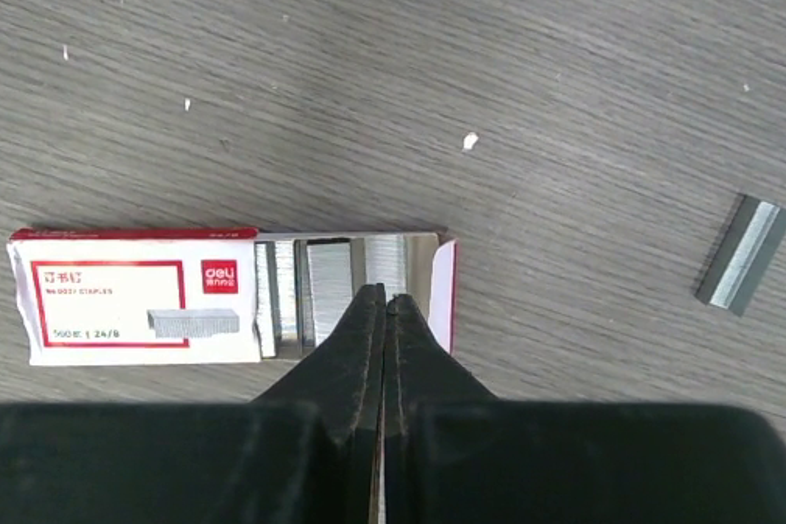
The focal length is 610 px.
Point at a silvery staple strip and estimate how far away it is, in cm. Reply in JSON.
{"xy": [758, 226], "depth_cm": 18.7}
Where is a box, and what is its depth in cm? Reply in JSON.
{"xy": [164, 296], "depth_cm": 17.3}
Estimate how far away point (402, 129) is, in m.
0.17
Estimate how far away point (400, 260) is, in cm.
18.3
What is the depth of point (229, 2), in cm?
16.3
